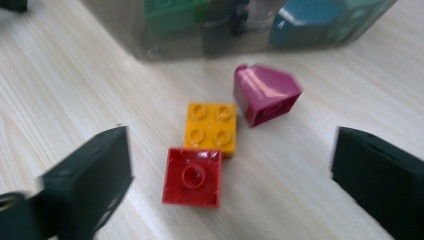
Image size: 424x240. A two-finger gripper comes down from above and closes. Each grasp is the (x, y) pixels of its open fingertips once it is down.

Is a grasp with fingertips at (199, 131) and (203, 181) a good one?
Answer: No

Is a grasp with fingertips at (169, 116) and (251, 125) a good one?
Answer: No

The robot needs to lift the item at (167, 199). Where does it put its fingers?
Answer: [[159, 152], [250, 158]]

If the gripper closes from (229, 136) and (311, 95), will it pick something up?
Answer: Yes

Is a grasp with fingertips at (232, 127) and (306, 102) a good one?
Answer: Yes

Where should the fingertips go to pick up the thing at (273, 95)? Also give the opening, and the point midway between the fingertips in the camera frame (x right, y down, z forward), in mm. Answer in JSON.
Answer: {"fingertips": [[218, 85], [308, 110]], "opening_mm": 65, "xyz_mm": [36, -16, 154]}

